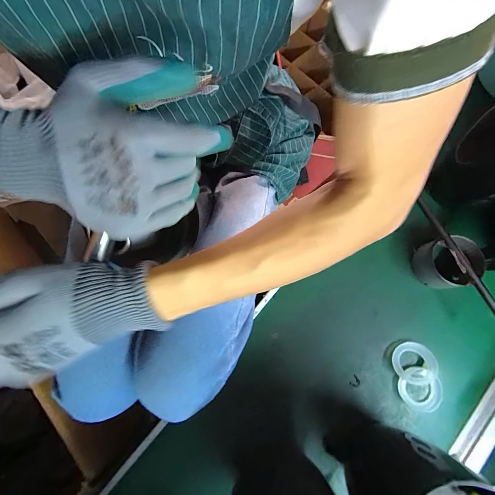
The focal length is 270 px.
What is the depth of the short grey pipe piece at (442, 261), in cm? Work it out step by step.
Opposite edges: (411, 262), (485, 262)
Actual span ≈ 11.4 cm
Span in the image = 485 - 411 = 74 px
Distance = focal length · actual span / span in the image = 270 · 11.4 / 74 = 41.6 cm
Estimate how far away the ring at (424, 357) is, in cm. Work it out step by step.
Opposite edges: (391, 363), (438, 363)
Actual span ≈ 7.0 cm
Span in the image = 438 - 391 = 47 px
Distance = focal length · actual span / span in the image = 270 · 7.0 / 47 = 40.2 cm
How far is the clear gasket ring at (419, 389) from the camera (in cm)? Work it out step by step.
Opposite edges: (419, 366), (419, 411)
Actual span ≈ 6.6 cm
Span in the image = 411 - 366 = 45 px
Distance = focal length · actual span / span in the image = 270 · 6.6 / 45 = 39.6 cm
